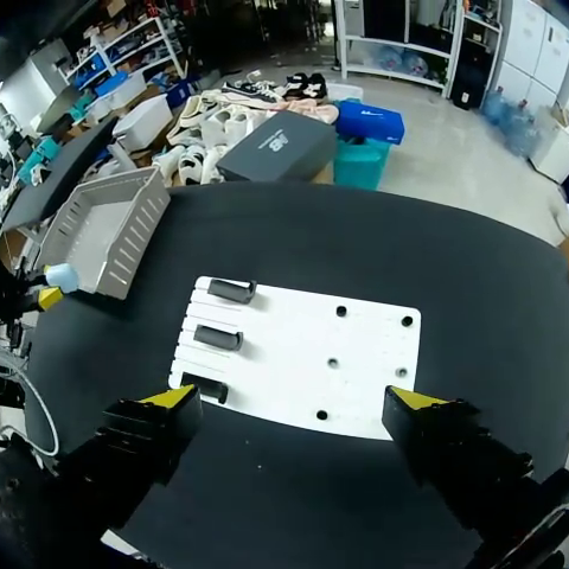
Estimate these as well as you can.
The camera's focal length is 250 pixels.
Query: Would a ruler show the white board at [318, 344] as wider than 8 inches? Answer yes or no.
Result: No
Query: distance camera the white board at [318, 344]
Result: Depth: 11.1 inches.
